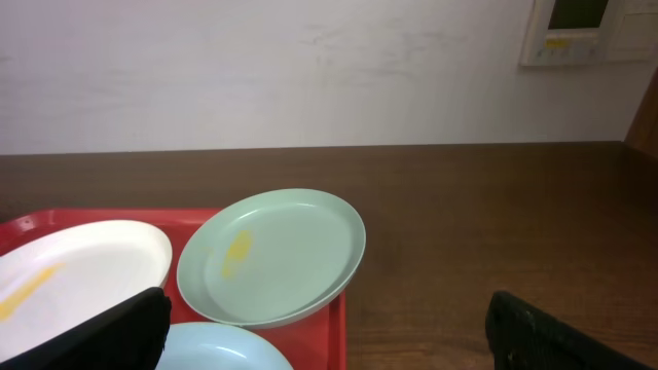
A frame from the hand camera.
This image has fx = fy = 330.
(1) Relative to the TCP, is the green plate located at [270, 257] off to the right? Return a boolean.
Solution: False
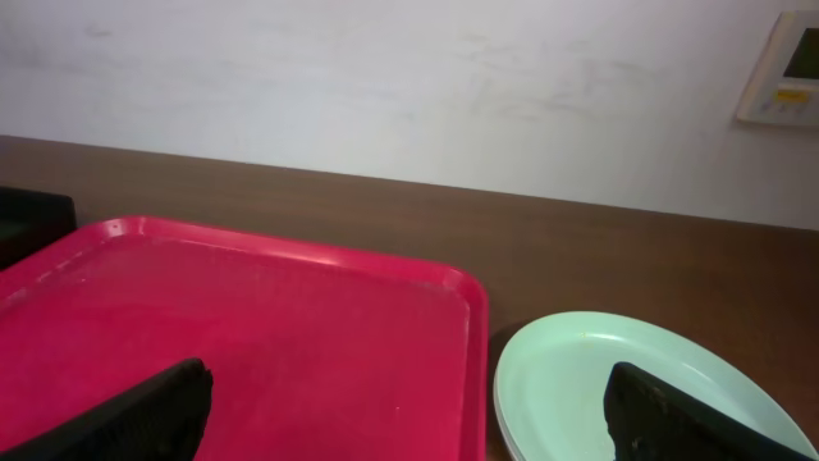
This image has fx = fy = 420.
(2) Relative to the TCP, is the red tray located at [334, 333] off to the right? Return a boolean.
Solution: False
